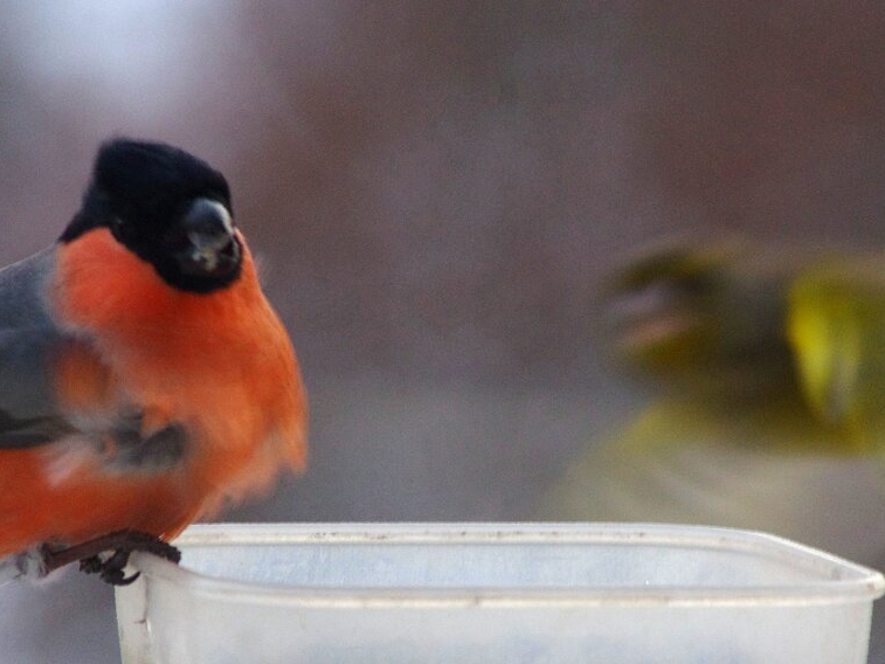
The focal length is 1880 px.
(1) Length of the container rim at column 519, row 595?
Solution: 5.7 in
